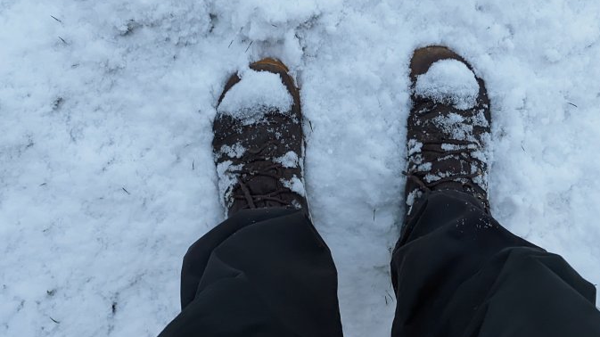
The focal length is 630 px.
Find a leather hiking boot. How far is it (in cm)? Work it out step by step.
Pixel: (447, 127)
Endpoints: (441, 46), (448, 189)
Size in pixels = sqrt((448 - 441)^2 + (189 - 46)^2) = 143 px
True size ≈ 18.5 cm
Depth = focal length * true size / size in pixels = 630 * 18.5 / 143 = 81.5 cm
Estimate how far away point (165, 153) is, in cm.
80.8
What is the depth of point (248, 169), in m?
0.81
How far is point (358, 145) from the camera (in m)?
0.81
